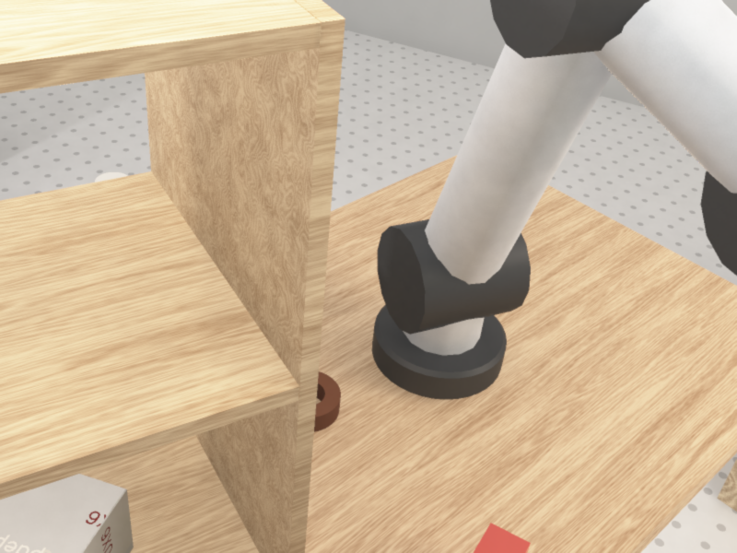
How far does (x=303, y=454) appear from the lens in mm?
555

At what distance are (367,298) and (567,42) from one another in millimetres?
463

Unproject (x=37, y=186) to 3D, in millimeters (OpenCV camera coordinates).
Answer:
(-842, -228, 2294)

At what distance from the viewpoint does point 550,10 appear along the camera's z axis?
534mm

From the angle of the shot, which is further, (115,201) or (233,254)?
(115,201)

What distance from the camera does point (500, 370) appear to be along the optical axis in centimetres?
87.6

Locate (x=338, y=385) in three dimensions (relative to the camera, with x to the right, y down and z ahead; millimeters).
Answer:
(-28, 102, 845)

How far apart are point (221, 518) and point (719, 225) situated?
42.4 cm

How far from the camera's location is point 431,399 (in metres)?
0.84

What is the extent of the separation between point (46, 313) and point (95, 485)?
0.15 m

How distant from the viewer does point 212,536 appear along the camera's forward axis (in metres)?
0.69

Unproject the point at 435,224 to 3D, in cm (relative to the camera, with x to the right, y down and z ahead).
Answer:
(5.6, -4.4, 75.8)

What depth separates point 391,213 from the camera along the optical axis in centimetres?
108.8

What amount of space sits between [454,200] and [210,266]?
219 mm

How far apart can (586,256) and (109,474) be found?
594mm

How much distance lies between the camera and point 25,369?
0.51 meters

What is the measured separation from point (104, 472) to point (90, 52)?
1.528ft

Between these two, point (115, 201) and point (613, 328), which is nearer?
point (115, 201)

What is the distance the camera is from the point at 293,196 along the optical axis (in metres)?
0.46

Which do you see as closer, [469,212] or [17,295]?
[17,295]

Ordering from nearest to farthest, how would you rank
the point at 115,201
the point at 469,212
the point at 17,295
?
the point at 17,295, the point at 115,201, the point at 469,212

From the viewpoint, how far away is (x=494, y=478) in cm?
77.2

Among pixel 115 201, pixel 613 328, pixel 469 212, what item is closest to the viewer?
pixel 115 201
